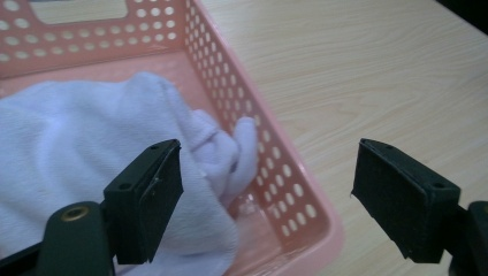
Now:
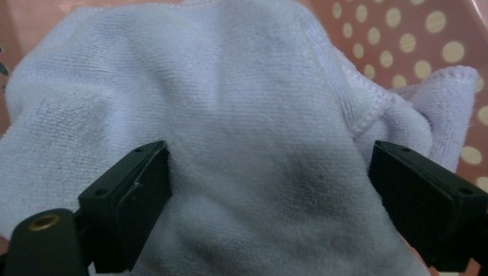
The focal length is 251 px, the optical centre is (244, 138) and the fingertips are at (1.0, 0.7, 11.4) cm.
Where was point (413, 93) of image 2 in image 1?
[233, 132]
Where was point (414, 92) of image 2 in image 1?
[233, 131]
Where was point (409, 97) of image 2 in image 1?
[232, 134]
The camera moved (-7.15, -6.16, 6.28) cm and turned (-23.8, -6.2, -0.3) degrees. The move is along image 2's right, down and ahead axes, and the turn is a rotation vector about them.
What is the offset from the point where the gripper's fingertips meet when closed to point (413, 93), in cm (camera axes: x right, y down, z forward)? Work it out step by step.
In image 1: (233, 132)
Lens distortion: small
Corrected for the turn = (233, 132) rotated by (23.8, 6.2, 0.3) degrees = (261, 20)
Parallax in x = 261 - 413 = -152 px
Pixels from centre = 261 - 244 = 17 px
Depth = (focal length · move right - pixels from centre · move ahead) / parallax = (251 · (-7.15) - 17 · 6.28) / (-152) = (-1794.65 - 106.76) / (-152) = -1901.41 / (-152) = 12.5 cm
Right of the camera = (x - centre x) · depth / focal length = (413 - 244) · 12.5 / 251 = 8.4 cm
Down from the camera = (y - centre y) · depth / focal length = (93 - 138) · 12.5 / 251 = -2.2 cm
Offset = (right, down, depth) - fingertips = (8.4, -2.2, 12.5) - (1.0, 0.7, 11.4) = (7.4, -2.9, 1.1) cm
Between the fingers? no
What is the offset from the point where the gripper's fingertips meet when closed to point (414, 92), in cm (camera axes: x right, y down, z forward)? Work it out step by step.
In image 1: (233, 131)
Lens distortion: small
Corrected for the turn = (233, 131) rotated by (23.8, 6.2, 0.3) degrees = (261, 19)
Parallax in x = 261 - 414 = -153 px
Pixels from centre = 261 - 244 = 17 px
Depth = (focal length · move right - pixels from centre · move ahead) / parallax = (251 · (-7.15) - 17 · 6.28) / (-153) = (-1794.65 - 106.76) / (-153) = -1901.41 / (-153) = 12.4 cm
Right of the camera = (x - centre x) · depth / focal length = (414 - 244) · 12.4 / 251 = 8.4 cm
Down from the camera = (y - centre y) · depth / focal length = (92 - 138) · 12.4 / 251 = -2.3 cm
Offset = (right, down, depth) - fingertips = (8.4, -2.3, 12.4) - (1.0, 0.7, 11.4) = (7.4, -3.0, 1.0) cm
Between the fingers? no
